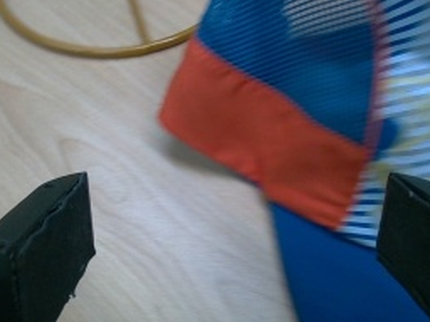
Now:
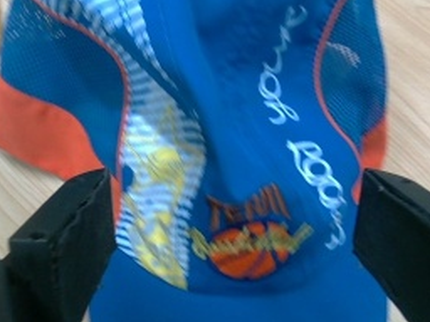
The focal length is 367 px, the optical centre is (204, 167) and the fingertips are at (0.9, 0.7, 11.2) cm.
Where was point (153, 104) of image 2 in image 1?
out of view
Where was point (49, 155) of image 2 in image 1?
[232, 144]
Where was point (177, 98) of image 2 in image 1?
out of view
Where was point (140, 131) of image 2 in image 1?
[411, 72]
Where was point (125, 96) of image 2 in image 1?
[376, 41]
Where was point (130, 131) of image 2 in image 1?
[394, 75]
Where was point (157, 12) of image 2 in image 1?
out of view
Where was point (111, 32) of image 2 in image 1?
out of view
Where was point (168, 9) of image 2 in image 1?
out of view
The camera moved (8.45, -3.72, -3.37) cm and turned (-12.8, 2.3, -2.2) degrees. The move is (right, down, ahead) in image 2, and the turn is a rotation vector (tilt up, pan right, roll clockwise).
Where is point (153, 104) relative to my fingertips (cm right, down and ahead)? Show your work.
In image 1: out of view, so can't triangulate
Estimated depth ≈ 13.2 cm
Right of the camera = (x - centre x) · depth / focal length = (153 - 204) · 13.2 / 367 = -1.8 cm
Down from the camera = (y - centre y) · depth / focal length = (104 - 167) · 13.2 / 367 = -2.3 cm
From the fingertips = (right, down, depth) - fingertips = (-1.8, -2.3, 13.2) - (0.9, 0.7, 11.2) = (-2.7, -3.0, 2.0) cm
Is that point where the fingertips would close? no
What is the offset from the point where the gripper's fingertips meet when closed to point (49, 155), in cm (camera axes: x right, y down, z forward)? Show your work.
In image 1: (232, 144)
Lens distortion: small
Corrected for the turn = (232, 144) rotated by (12.8, -2.3, 2.2) degrees = (220, 60)
Disparity in x = 220 - 49 = 171 px
Pixels from centre = 220 - 204 = 16 px
Depth = (focal length · move right - pixels from centre · move ahead) / disparity = (367 · 8.45 - 16 · (-3.37)) / 171 = (3101.15 - (-53.92)) / 171 = 3155.07 / 171 = 18.5 cm
Right of the camera = (x - centre x) · depth / focal length = (49 - 204) · 18.5 / 367 = -7.8 cm
Down from the camera = (y - centre y) · depth / focal length = (155 - 167) · 18.5 / 367 = -0.6 cm
From the fingertips = (right, down, depth) - fingertips = (-7.8, -0.6, 18.5) - (0.9, 0.7, 11.2) = (-8.7, -1.3, 7.3) cm
Is that point where the fingertips would close? no
